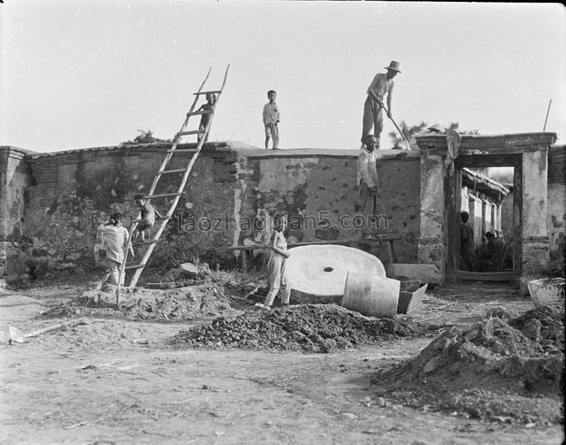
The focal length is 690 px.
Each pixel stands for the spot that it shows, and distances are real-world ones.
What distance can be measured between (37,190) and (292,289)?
7.68 m

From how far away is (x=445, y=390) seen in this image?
528 centimetres

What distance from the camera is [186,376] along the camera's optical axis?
6.31m

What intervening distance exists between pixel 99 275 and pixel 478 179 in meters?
10.0

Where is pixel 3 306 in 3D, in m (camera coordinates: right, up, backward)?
(-4.48, -1.35, -11.09)

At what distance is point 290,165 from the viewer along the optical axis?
13891 millimetres

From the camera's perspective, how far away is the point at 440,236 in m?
12.5

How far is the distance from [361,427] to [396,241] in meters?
8.96

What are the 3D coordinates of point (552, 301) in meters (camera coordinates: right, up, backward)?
(3.49, -1.02, -8.95)

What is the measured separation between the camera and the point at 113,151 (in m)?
14.8

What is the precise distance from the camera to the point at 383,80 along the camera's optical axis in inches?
564

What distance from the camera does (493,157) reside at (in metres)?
13.6

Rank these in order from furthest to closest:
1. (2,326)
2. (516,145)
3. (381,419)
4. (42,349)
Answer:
(516,145)
(2,326)
(42,349)
(381,419)

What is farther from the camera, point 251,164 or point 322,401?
point 251,164

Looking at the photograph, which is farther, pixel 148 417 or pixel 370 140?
pixel 370 140

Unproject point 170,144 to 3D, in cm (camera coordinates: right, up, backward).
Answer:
(-236, 163, -1445)

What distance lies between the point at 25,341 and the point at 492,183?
14860mm

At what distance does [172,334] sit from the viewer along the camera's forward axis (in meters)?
8.75

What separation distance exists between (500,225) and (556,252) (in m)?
10.6

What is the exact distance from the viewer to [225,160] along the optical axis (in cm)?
1405

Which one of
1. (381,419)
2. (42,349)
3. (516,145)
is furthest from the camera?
(516,145)

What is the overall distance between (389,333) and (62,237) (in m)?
9.06

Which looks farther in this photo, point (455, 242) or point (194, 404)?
point (455, 242)
